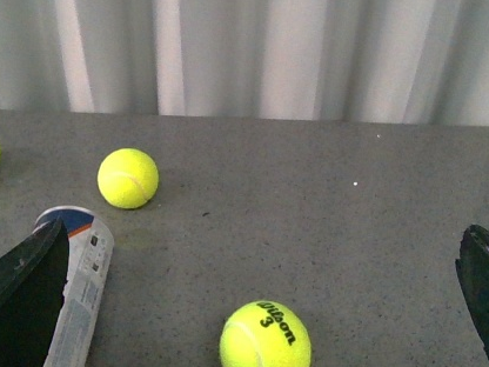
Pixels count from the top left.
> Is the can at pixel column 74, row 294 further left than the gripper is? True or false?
true
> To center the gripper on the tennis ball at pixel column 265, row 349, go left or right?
right
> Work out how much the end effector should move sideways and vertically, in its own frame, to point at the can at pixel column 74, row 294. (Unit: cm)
left: 11.7 centimetres; down: 21.4 centimetres
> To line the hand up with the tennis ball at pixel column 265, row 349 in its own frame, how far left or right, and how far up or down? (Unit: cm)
right: 2.4 centimetres; down: 22.1 centimetres
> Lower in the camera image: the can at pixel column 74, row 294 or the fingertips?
the can at pixel column 74, row 294
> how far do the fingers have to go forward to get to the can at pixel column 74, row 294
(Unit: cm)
~16.6 centimetres
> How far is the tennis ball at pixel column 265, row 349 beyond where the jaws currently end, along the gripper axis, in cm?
~12.6 centimetres
